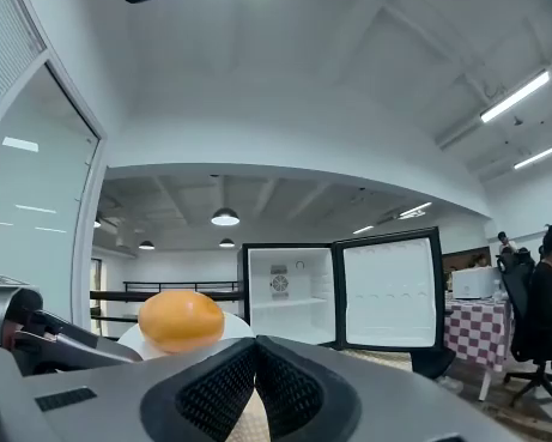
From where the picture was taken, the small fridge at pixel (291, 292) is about 90.5 cm away.
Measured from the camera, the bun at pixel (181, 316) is 13.0 cm away.
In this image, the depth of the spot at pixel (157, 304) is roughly 13.3 cm.
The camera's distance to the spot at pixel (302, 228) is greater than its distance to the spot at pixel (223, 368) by 403.2 cm.
